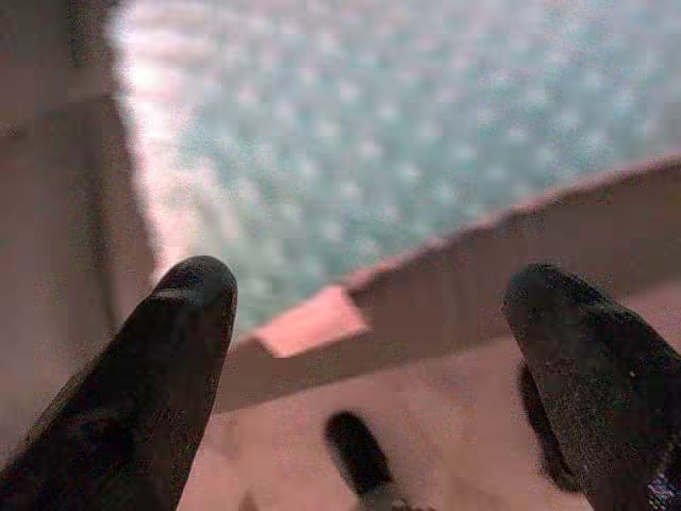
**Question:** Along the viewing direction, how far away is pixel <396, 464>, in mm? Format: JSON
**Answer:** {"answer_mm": 676}

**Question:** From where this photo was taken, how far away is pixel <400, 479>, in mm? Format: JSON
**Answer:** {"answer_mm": 672}

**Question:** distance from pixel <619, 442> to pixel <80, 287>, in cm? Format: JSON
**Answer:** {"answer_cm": 32.7}

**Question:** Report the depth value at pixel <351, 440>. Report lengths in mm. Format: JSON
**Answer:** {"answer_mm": 664}

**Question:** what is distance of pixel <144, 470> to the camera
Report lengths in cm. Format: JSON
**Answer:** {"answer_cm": 6.1}

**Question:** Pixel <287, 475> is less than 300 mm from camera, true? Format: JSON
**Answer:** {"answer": false}

